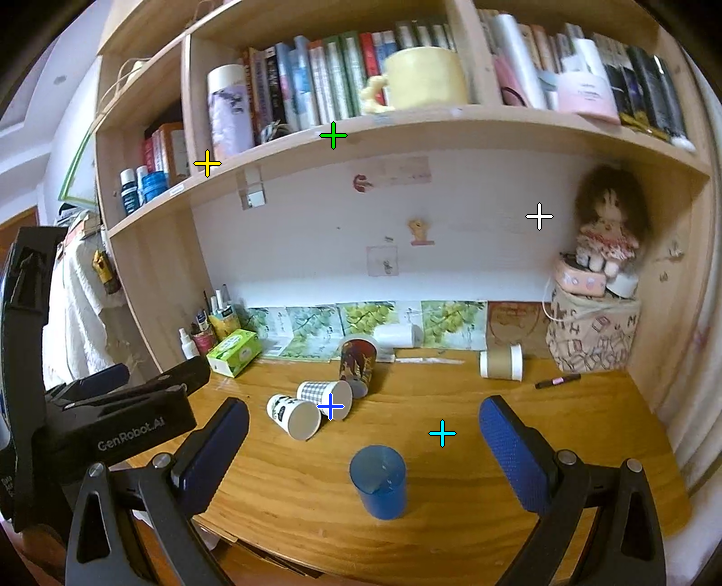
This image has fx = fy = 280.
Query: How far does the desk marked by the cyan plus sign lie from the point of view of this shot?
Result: approximately 0.417 m
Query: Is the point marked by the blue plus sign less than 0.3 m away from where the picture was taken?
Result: nope
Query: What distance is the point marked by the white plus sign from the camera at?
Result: approximately 0.466 m
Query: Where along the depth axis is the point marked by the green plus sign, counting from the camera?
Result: approximately 0.245 m
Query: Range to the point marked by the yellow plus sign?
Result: approximately 0.314 m
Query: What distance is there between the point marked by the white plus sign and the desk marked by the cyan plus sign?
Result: approximately 0.466 m
